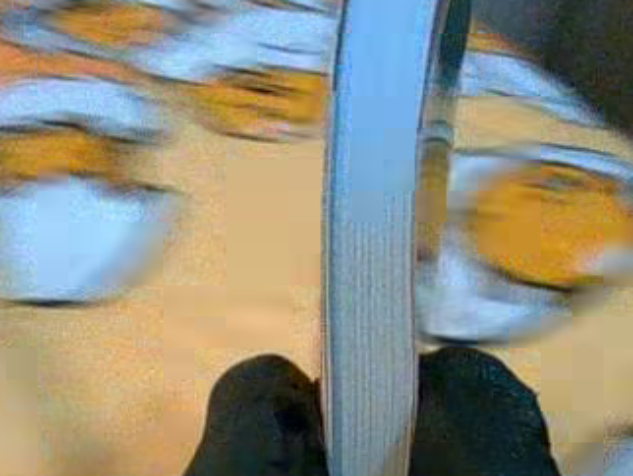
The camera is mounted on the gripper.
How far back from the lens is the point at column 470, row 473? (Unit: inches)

2.5 in

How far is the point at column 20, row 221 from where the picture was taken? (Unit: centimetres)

41.7 cm

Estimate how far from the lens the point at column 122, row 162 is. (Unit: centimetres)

48.0 cm

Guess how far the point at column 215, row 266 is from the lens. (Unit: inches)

16.0 in

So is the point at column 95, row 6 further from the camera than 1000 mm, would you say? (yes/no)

No

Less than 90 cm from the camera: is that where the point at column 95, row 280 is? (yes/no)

Yes

